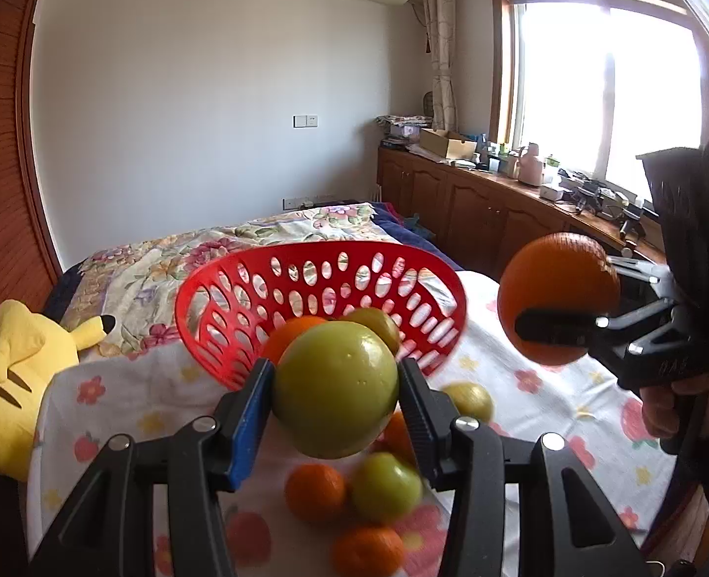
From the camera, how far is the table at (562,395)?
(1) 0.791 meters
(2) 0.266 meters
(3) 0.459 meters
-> (2) 0.266 meters
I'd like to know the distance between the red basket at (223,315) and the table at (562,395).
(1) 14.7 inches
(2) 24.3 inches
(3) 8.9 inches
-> (1) 14.7 inches
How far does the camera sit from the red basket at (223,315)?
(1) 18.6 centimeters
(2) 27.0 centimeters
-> (2) 27.0 centimeters
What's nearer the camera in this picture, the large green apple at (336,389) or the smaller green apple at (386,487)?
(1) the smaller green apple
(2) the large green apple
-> (2) the large green apple
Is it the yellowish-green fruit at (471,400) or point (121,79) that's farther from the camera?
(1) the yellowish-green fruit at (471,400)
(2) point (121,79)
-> (2) point (121,79)
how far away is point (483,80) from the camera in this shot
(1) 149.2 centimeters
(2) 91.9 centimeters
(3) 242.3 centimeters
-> (1) 149.2 centimeters
